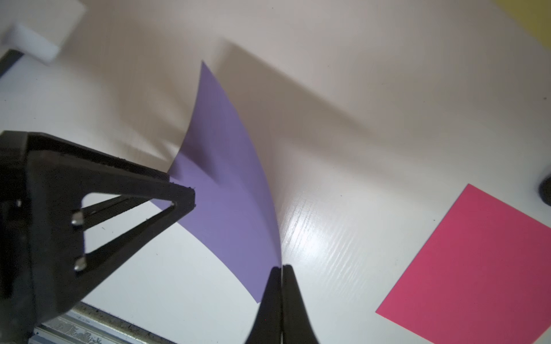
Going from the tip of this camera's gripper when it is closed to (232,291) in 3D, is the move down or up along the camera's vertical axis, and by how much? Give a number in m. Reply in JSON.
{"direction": "down", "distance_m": 0.071}

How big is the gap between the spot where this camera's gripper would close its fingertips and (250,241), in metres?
0.097

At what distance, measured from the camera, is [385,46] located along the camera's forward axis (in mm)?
150

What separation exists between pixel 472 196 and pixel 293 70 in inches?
7.22

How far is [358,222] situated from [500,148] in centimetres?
12.6

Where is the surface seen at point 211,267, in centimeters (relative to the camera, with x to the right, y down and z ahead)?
(-7.1, 9.7, 20.1)

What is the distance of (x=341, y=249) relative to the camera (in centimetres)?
18.5

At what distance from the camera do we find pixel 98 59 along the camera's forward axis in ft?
0.563

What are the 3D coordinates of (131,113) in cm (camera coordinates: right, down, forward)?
(-13.8, -4.7, 17.8)

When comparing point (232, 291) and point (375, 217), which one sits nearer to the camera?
point (375, 217)

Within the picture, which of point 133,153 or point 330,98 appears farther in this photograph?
point 133,153

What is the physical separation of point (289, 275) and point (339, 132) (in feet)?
0.383

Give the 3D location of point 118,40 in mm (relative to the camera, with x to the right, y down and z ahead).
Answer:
(-140, -103, 166)

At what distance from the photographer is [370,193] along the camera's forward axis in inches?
6.79

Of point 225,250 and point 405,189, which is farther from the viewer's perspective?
point 225,250

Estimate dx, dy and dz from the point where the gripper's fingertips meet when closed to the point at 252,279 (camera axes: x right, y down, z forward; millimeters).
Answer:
(-29, 56, 103)

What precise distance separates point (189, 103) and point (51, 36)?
0.446ft

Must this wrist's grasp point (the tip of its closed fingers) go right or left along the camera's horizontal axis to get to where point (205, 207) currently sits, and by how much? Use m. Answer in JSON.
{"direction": "left", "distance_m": 0.071}

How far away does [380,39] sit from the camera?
14.9cm

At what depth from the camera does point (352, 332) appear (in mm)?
202

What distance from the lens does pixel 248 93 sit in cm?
16.4

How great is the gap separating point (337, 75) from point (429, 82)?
0.072 metres

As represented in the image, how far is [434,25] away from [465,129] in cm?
8.0

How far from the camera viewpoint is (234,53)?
15.9 cm

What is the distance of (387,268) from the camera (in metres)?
0.185
